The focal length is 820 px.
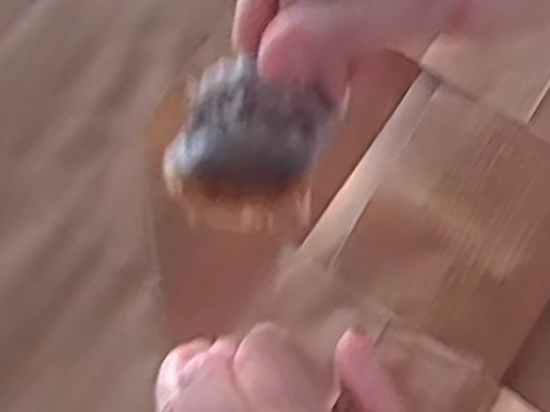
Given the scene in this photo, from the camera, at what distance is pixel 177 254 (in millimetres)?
356

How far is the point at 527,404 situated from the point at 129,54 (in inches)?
8.89

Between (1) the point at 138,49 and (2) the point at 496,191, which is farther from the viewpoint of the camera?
(1) the point at 138,49

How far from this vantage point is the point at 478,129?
330 millimetres

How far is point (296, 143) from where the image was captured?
0.946 feet

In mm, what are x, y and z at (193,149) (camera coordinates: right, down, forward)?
(-27, -20, 291)

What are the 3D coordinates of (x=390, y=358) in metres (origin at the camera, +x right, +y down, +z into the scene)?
(0.047, 0.060, 0.326)

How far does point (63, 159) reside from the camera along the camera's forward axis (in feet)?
1.21

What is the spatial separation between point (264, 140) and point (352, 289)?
0.08 metres

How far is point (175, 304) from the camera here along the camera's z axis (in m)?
0.35

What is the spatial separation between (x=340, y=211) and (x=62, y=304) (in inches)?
4.77

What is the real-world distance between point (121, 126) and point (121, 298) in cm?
7.3

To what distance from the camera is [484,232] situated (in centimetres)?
32.5

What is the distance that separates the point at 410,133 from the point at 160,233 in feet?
0.37

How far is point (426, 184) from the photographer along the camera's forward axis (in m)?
0.33

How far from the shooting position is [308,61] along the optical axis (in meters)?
0.25

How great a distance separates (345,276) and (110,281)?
9.9cm

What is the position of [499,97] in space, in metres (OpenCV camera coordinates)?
(0.093, -0.045, 0.329)

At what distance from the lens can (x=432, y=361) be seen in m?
0.32

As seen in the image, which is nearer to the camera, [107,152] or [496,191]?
[496,191]
